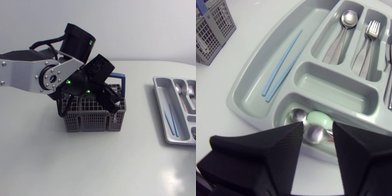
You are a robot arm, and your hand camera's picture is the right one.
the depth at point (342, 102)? 183 millimeters
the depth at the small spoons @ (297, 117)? 167 millimeters
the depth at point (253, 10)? 339 millimeters
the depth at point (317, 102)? 160 millimeters
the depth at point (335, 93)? 188 millimeters
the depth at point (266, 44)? 207 millimeters
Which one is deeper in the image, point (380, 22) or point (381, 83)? point (380, 22)
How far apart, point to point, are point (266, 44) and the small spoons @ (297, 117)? 140 millimeters
